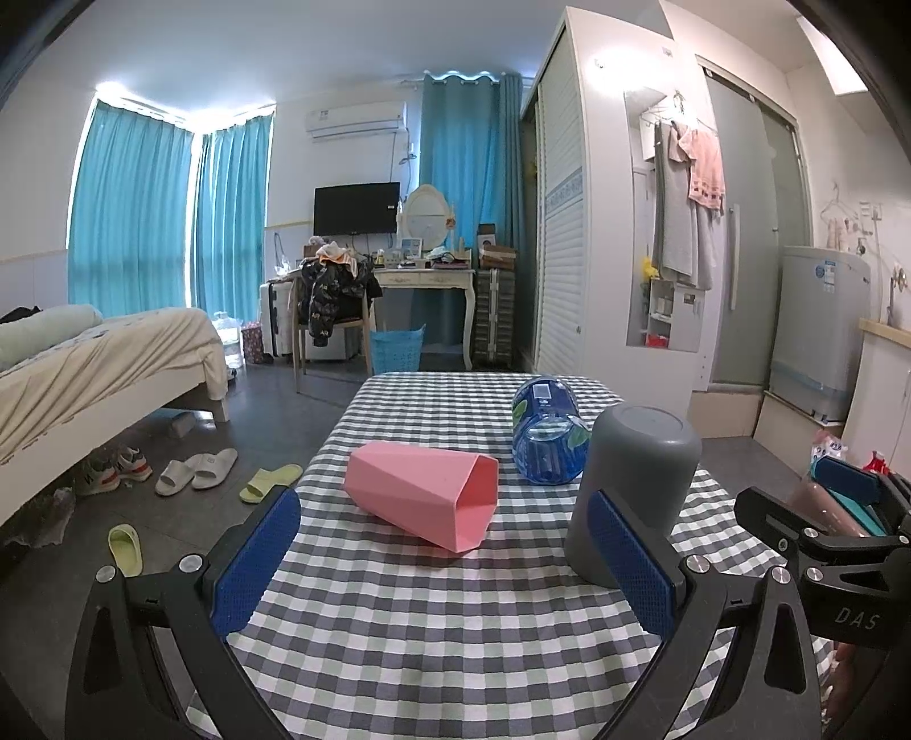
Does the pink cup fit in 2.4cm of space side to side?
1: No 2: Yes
1
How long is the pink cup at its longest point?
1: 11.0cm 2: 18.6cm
1
